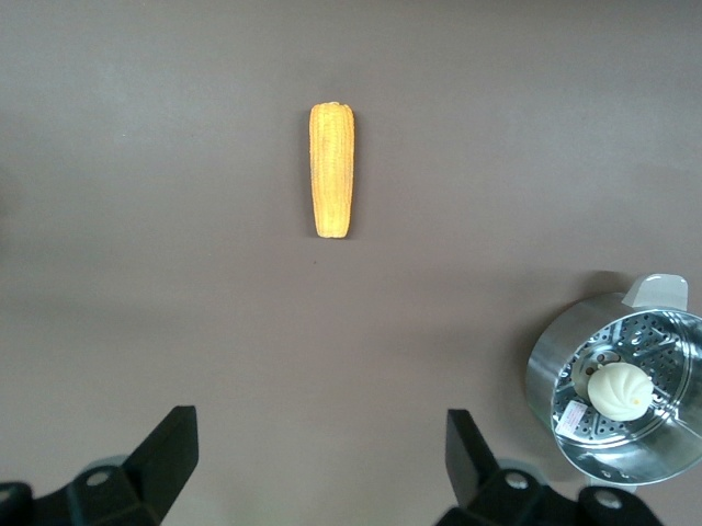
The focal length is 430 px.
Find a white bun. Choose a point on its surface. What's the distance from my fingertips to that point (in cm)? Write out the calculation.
Where the fingertips would meet: at (325, 419), depth ≈ 16.4 cm
White bun: at (620, 390), depth ≈ 55.0 cm
Forward = object depth - fingertip depth = 55.0 - 16.4 = 38.6 cm
Right of the fingertips ≈ 35.9 cm
Down from the fingertips ≈ 10.5 cm
Distance = sqrt(forward^2 + right^2 + down^2) = sqrt(38.6^2 + 35.9^2 + 10.5^2) = 53.7 cm
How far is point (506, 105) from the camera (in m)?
0.515
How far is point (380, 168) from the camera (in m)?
0.526
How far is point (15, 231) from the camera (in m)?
0.526
